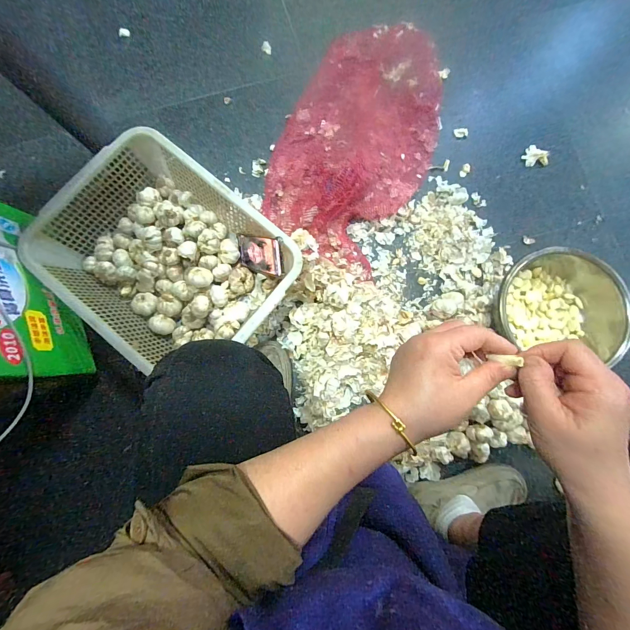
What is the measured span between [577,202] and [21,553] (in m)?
1.320

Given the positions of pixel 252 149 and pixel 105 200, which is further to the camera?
pixel 252 149

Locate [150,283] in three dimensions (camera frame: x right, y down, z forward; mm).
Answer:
(-360, -69, 699)

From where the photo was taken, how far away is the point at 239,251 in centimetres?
72.8

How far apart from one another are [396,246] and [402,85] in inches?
14.79

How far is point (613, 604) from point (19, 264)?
924 mm

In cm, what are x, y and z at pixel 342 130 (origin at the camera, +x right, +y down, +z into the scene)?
(6.8, -46.3, 79.8)

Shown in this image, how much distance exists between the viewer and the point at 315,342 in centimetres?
71.2

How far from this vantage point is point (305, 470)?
249 mm

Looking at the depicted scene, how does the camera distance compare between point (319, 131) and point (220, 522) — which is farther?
point (319, 131)

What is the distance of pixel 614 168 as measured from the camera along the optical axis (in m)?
0.788

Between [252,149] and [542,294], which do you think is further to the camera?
[252,149]

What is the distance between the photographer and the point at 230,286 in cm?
72.1

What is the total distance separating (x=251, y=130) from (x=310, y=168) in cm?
19.5

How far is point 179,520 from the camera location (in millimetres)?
228

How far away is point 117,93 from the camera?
2.727 feet

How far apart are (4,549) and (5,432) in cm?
17.7

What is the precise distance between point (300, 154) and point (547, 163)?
0.604 metres

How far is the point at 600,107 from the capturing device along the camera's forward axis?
2.739 ft

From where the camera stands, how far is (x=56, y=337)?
0.629 m

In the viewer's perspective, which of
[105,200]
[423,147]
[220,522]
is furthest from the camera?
[423,147]

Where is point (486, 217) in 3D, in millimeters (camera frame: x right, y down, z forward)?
(415, -235, 769)

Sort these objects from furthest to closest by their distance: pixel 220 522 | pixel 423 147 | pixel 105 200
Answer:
pixel 423 147 > pixel 105 200 > pixel 220 522
